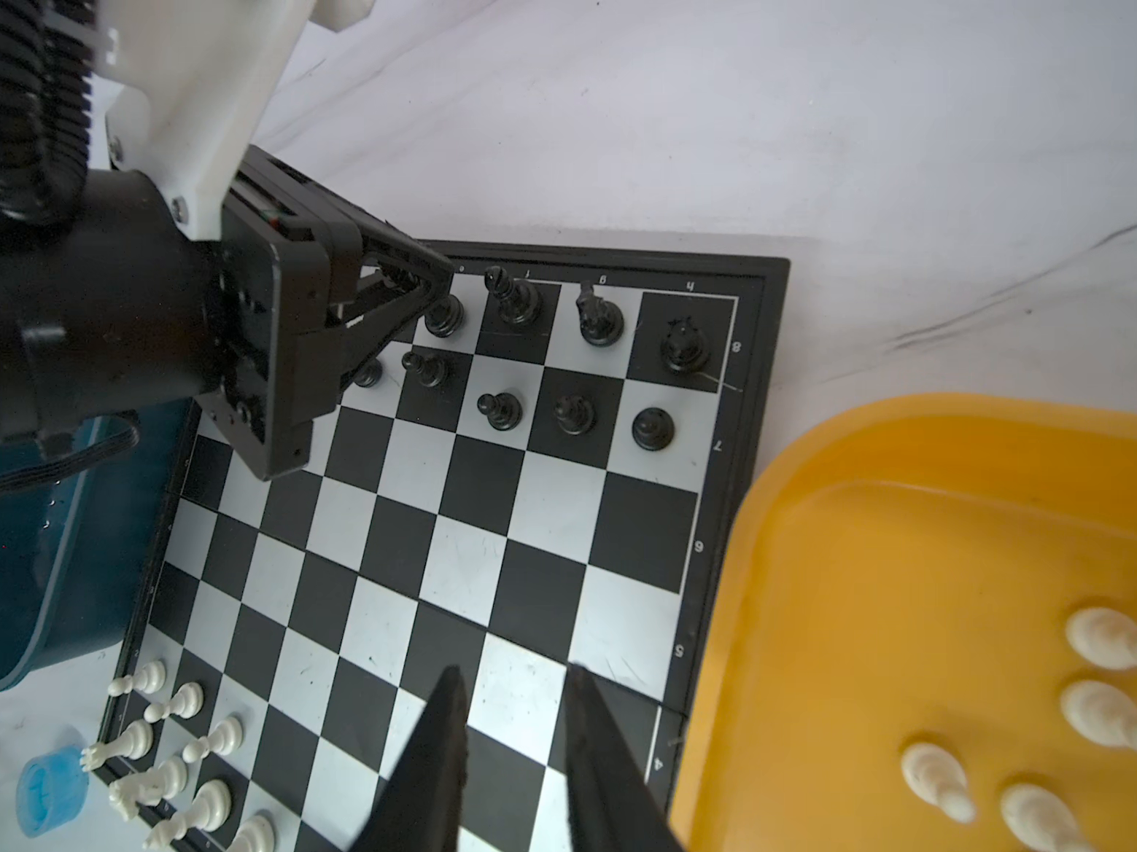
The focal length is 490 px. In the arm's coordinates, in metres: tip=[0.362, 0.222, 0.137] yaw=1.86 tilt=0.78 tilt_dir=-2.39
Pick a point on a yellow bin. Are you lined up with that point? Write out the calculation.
Yellow bin: at (943, 520)
Going straight down, the gripper lands at: (612, 608)
Error right in the picture ≈ 0.110 m
Error up in the picture ≈ 0.031 m
Picture right, in the arm's axes = (cos(yaw), sin(yaw)) = (cos(1.86), sin(1.86)) = (-0.285, 0.958)
Picture up, in the arm's axes = (-sin(yaw), cos(yaw)) = (-0.958, -0.285)
Move = error right × picture right + error up × picture up = 0.110 × (-0.285, 0.958) + 0.031 × (-0.958, -0.285) = (-0.061, 0.097) m
Goal = tip + move = (0.362, 0.222) + (-0.061, 0.097) = (0.301, 0.319) m
Distance to move = √((-0.061)² + 0.097²) = 0.115 m
Lined up (within 0.02 m)? 0.115 ≥ 0.02, so no
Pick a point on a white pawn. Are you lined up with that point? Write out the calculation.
White pawn: at (1040, 821)
Going straight down, the gripper lands at: (612, 608)
Error right in the picture ≈ 0.118 m
Error up in the picture ≈ -0.049 m
Picture right, in the arm's axes = (cos(yaw), sin(yaw)) = (cos(1.86), sin(1.86)) = (-0.285, 0.958)
Picture up, in the arm's axes = (-sin(yaw), cos(yaw)) = (-0.958, -0.285)
Move = error right × picture right + error up × picture up = 0.118 × (-0.285, 0.958) + (-0.049) × (-0.958, -0.285) = (0.013, 0.127) m
Goal = tip + move = (0.362, 0.222) + (0.013, 0.127) = (0.375, 0.349) m
Distance to move = √(0.013² + 0.127²) = 0.128 m
Lined up (within 0.02 m)? 0.128 ≥ 0.02, so no
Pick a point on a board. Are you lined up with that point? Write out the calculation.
Board: at (505, 554)
Going straight down, the gripper lands at: (612, 608)
Error right in the picture ≈ -0.043 m
Error up in the picture ≈ 0.019 m
Picture right, in the arm's axes = (cos(yaw), sin(yaw)) = (cos(1.86), sin(1.86)) = (-0.285, 0.958)
Picture up, in the arm's axes = (-sin(yaw), cos(yaw)) = (-0.958, -0.285)
Move = error right × picture right + error up × picture up = -0.043 × (-0.285, 0.958) + 0.019 × (-0.958, -0.285) = (-0.006, -0.047) m
Goal = tip + move = (0.362, 0.222) + (-0.006, -0.047) = (0.356, 0.175) m
Distance to move = √((-0.006)² + (-0.047)²) = 0.047 m
Lined up (within 0.02 m)? 0.047 ≥ 0.02, so no
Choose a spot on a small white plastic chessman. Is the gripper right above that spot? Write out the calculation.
Small white plastic chessman: at (933, 772)
Going straight down, the gripper lands at: (612, 608)
Error right in the picture ≈ 0.095 m
Error up in the picture ≈ -0.041 m
Picture right, in the arm's axes = (cos(yaw), sin(yaw)) = (cos(1.86), sin(1.86)) = (-0.285, 0.958)
Picture up, in the arm's axes = (-sin(yaw), cos(yaw)) = (-0.958, -0.285)
Move = error right × picture right + error up × picture up = 0.095 × (-0.285, 0.958) + (-0.041) × (-0.958, -0.285) = (0.012, 0.103) m
Goal = tip + move = (0.362, 0.222) + (0.012, 0.103) = (0.374, 0.325) m
Distance to move = √(0.012² + 0.103²) = 0.104 m
Lined up (within 0.02 m)? 0.104 ≥ 0.02, so no
